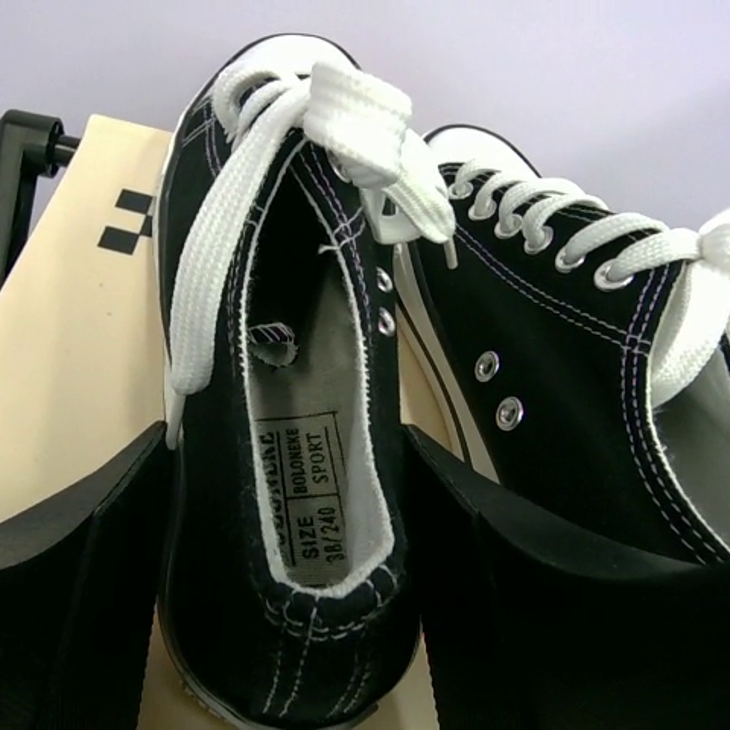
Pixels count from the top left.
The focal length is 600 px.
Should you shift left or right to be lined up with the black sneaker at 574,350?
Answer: right
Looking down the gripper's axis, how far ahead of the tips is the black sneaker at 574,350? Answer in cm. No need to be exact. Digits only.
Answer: 2
